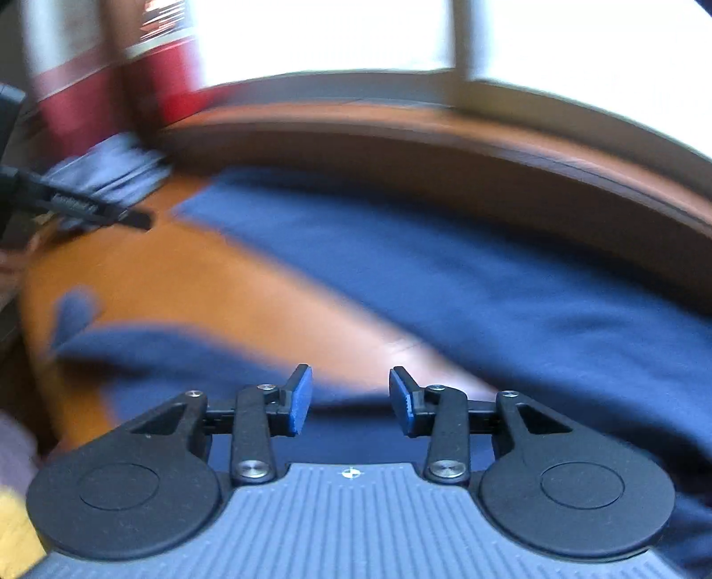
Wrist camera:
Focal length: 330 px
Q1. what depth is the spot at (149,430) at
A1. Around 69 mm.

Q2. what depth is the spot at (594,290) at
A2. Around 246 mm.

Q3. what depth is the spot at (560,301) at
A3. Around 243 mm.

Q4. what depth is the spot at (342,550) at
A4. Around 40 mm.

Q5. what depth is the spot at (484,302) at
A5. Around 252 mm.

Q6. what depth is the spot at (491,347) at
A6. Around 220 mm.

